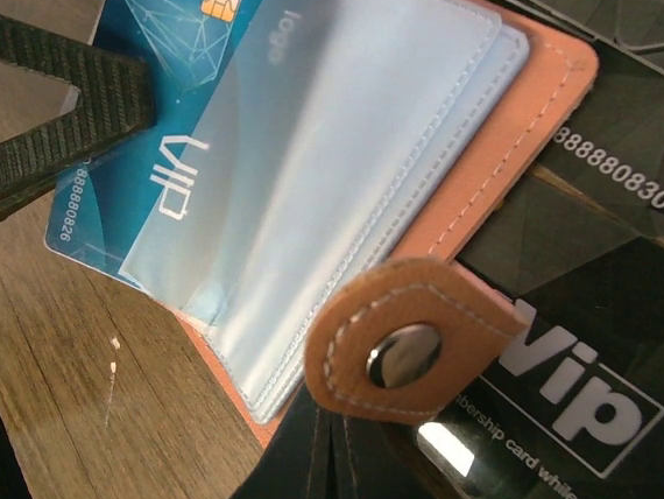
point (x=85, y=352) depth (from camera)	16.4 centimetres
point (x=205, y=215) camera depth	10.6 centimetres
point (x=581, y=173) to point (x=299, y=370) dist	6.3 centimetres
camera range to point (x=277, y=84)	9.8 centimetres
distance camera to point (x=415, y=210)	8.3 centimetres
